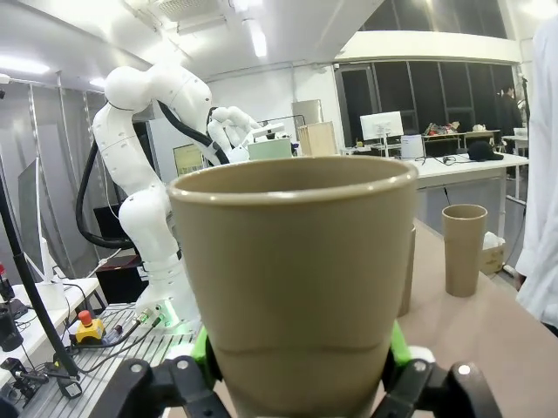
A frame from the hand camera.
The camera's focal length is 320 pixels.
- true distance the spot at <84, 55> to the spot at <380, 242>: 394 cm.
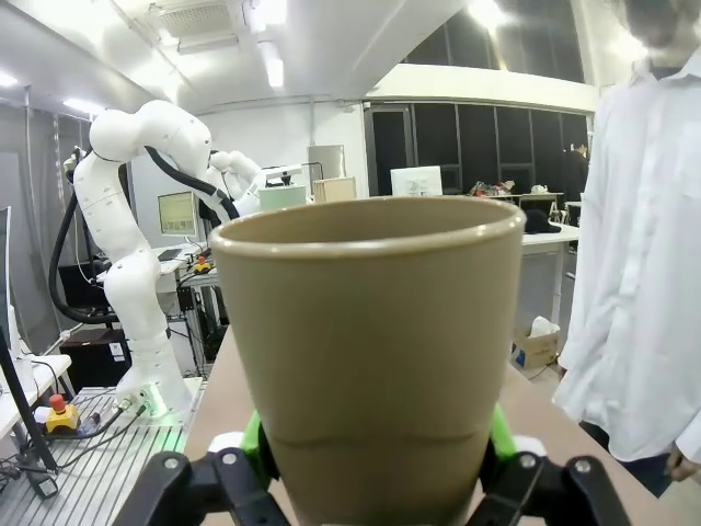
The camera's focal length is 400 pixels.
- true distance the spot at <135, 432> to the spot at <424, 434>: 94 cm.
